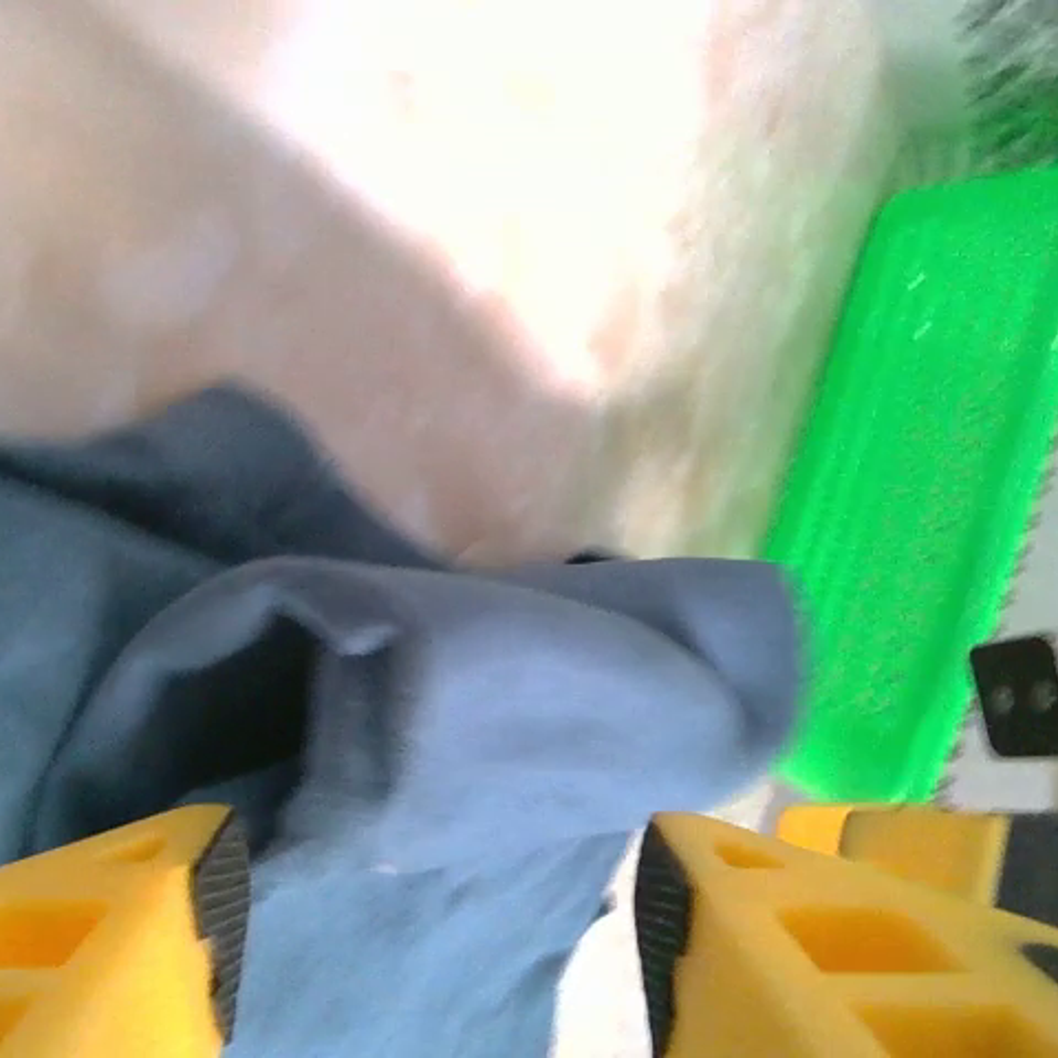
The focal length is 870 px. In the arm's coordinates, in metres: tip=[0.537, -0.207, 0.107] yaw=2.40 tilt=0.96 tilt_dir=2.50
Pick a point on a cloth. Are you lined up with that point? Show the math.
Cloth: pixel (177, 618)
Spot straight below the gripper: (115, 687)
Gap right in the image: about 0.008 m
Gap up in the image: about 0.009 m
Image right, in the arm's axes = (cos(yaw), sin(yaw)) = (cos(2.40), sin(2.40)) = (-0.737, 0.675)
Image up, in the arm's axes = (-sin(yaw), cos(yaw)) = (-0.675, -0.737)
Move = gap right * image right + gap up * image up = 0.008 * (-0.737, 0.675) + 0.009 * (-0.675, -0.737) = (-0.012, -0.001) m
Target = tip + move = (0.537, -0.207) + (-0.012, -0.001) = (0.525, -0.208) m
Length of the move = sqrt((-0.012)^2 + (-0.001)^2) = 0.012 m
Lined up (within 0.02 m)? 0.012 < 0.02, so yes
